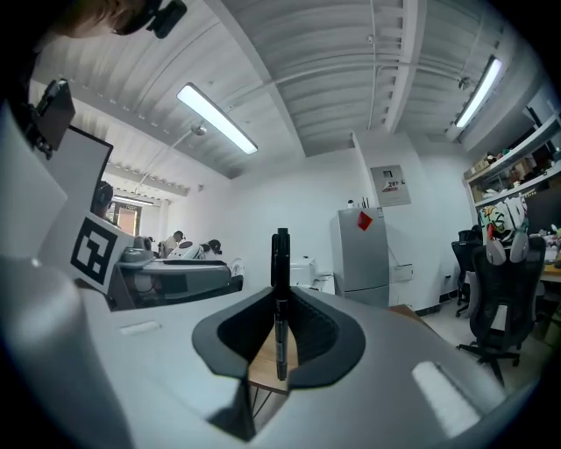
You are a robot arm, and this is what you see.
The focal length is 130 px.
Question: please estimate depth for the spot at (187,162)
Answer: ~2.20 meters.

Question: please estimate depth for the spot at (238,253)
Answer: ~2.39 meters.

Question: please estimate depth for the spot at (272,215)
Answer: ~2.23 meters.

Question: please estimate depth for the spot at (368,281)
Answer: ~1.11 meters.

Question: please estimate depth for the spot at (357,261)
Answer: ~1.16 meters.

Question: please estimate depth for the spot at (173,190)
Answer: ~3.02 meters.

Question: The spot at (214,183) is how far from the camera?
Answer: ~2.97 meters.

